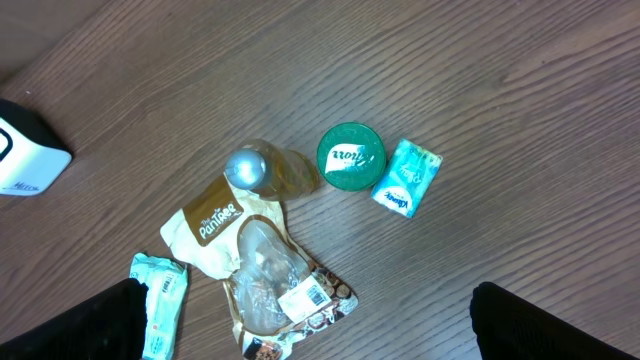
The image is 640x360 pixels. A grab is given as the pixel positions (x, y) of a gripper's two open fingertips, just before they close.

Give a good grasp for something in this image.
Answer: [[354, 202], [358, 115]]

